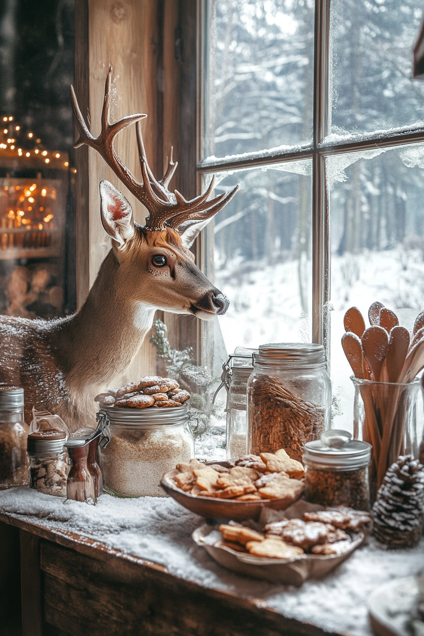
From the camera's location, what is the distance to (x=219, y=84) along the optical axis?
1.67 m

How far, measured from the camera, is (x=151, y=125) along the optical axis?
1666 millimetres

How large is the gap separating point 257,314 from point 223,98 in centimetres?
67

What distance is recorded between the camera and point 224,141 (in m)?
1.66

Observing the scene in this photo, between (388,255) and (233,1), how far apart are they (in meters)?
0.90

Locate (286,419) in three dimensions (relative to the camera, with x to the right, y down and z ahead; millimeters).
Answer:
(152, 209, 1128)

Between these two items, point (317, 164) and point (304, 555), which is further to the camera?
point (317, 164)

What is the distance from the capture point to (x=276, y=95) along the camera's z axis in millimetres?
1691

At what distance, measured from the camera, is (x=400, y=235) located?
4.28 ft

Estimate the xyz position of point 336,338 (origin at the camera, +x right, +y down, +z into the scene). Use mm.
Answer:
(313, 51, 1382)

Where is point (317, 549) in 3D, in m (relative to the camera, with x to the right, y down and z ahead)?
(0.15, 0.32, 0.77)

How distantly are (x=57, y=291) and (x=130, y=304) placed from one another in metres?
0.28

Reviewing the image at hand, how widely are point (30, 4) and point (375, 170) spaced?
3.25ft

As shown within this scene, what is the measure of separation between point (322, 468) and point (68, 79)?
123cm

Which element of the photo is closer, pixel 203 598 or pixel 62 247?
pixel 203 598

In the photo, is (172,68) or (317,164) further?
(172,68)

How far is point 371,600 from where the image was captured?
2.26 feet

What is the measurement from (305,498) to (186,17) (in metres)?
1.45

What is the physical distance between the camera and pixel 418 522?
2.75 ft

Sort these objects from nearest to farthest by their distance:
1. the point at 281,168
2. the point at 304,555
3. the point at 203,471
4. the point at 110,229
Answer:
the point at 304,555 < the point at 203,471 < the point at 110,229 < the point at 281,168

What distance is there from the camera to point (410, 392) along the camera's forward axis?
1015mm

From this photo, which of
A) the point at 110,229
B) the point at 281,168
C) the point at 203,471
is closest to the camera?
the point at 203,471

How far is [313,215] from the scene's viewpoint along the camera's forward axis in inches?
55.1
